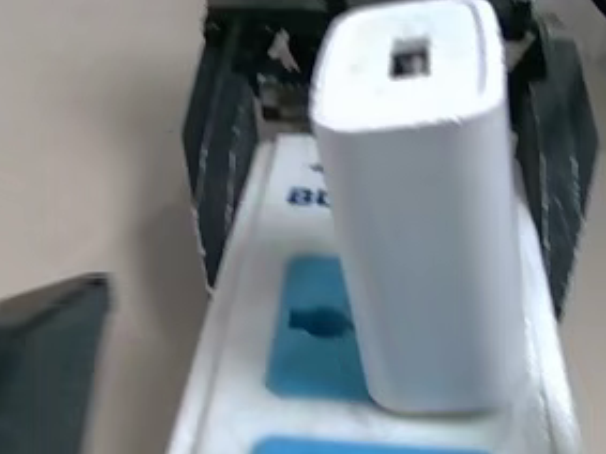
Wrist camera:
<question>If the white charger at (407, 97) had to go to where the power strip at (279, 412) is, what would the move be in the camera's left/right, up/down and forward/back directions?</question>
<answer>Left: 0.016 metres; down: 0.041 metres; forward: 0.012 metres.</answer>
<question>Estimate the width of the white charger: is it below 0.05 metres?</question>
<answer>Yes.</answer>
